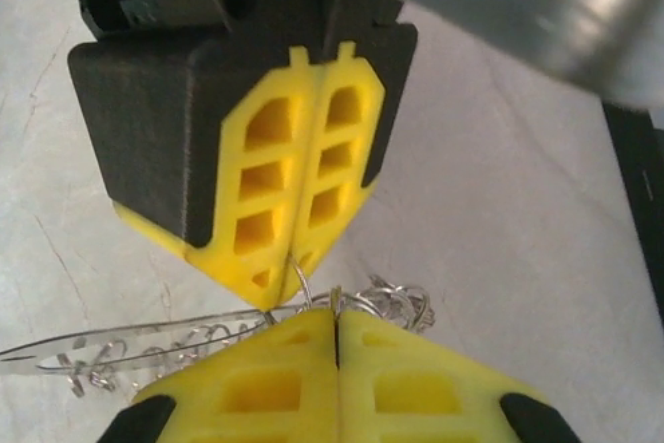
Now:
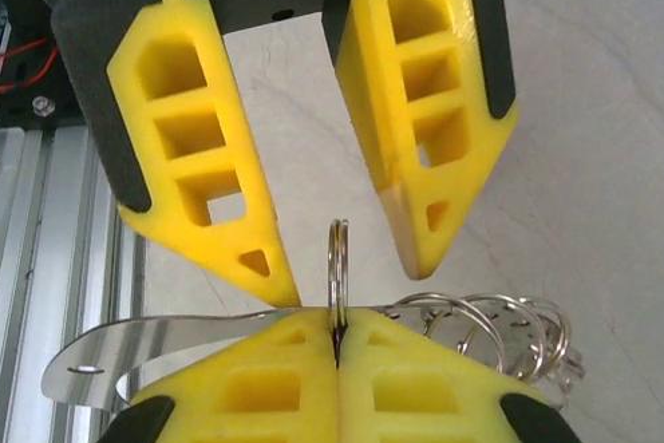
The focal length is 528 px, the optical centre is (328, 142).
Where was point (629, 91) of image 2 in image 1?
[485, 82]
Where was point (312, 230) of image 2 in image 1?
hidden
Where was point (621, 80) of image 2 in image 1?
[480, 71]
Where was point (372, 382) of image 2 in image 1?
on the gripper
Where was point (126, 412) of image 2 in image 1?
on the gripper
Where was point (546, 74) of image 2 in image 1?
[416, 56]
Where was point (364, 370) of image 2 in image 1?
on the gripper
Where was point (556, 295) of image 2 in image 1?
[400, 266]
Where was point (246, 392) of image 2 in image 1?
on the gripper
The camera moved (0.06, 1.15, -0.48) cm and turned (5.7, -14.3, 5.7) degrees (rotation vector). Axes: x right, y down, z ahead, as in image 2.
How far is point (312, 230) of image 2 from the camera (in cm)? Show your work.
Same point in image 1: hidden, so can't triangulate
Estimated depth ~ 31.4 cm
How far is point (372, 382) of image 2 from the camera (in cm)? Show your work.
Same point in image 1: it moves with the camera, so can't triangulate
Estimated depth ~ 6.8 cm
